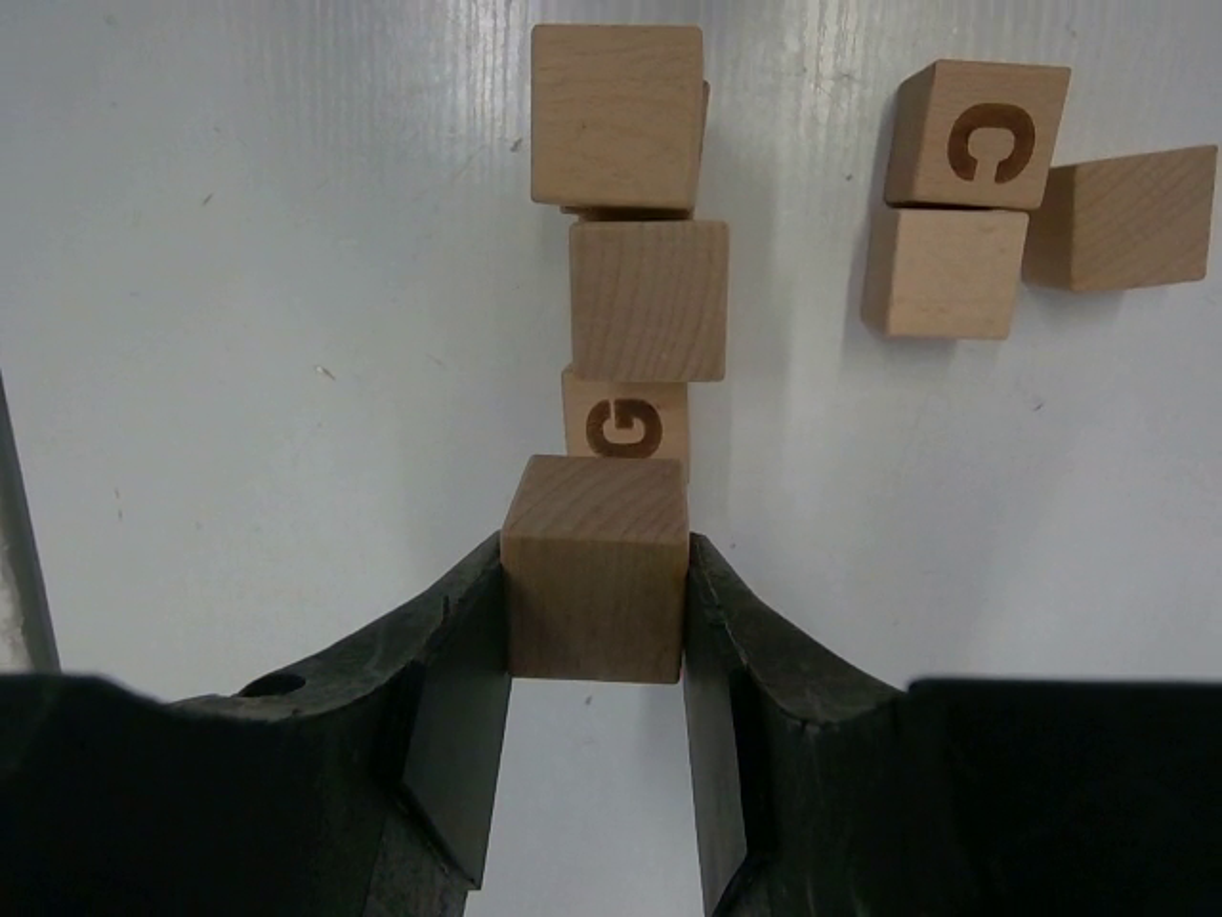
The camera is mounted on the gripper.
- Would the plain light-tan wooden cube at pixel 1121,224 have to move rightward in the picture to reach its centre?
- no
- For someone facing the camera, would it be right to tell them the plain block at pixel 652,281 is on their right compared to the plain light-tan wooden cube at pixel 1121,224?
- yes
